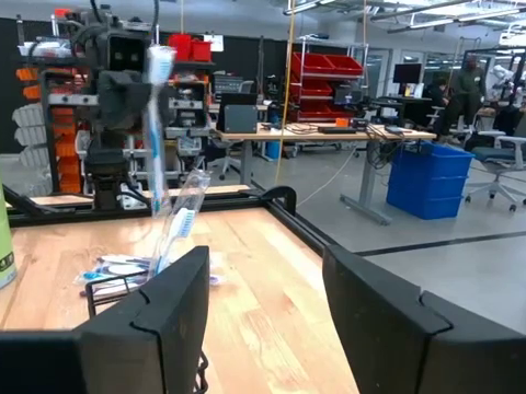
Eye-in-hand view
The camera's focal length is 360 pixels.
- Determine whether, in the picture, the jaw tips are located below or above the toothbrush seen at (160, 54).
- Below
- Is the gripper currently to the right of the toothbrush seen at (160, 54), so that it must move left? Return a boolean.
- True
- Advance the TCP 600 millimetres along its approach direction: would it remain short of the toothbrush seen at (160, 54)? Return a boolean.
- False
